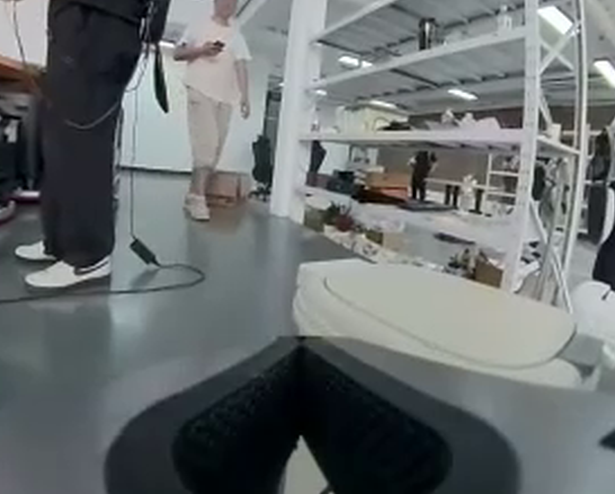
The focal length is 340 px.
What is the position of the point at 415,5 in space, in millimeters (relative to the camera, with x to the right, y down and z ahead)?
(687, -1435, 1683)

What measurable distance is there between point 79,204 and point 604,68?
568.6 cm

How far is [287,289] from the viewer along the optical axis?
145.3 cm

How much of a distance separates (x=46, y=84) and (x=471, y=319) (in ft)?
4.167

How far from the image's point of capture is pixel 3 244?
128.3cm

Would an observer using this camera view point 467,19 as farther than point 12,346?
Yes

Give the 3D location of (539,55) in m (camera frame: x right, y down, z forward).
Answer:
(0.930, -0.702, 1.046)

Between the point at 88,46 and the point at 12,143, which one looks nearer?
the point at 88,46

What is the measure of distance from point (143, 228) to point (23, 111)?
49.50 inches

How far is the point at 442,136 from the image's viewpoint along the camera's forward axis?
1476mm

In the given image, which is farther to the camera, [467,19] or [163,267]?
[467,19]

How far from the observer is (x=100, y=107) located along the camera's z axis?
36.19 inches

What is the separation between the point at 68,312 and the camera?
3.108 feet

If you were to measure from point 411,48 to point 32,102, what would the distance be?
2.992 meters

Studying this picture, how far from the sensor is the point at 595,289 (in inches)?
54.30

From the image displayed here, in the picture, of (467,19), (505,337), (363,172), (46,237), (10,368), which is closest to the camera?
(505,337)

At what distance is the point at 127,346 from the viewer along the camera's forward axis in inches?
34.47

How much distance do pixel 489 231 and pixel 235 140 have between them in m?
5.135

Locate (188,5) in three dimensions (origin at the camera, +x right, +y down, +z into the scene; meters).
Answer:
(-1.739, -3.405, 3.904)

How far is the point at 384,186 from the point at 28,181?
2608mm

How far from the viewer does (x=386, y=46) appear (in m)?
2.475

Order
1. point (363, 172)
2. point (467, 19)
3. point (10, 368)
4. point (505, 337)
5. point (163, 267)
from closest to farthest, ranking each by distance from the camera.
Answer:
point (505, 337)
point (10, 368)
point (163, 267)
point (467, 19)
point (363, 172)

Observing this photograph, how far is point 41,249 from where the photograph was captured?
1220 mm
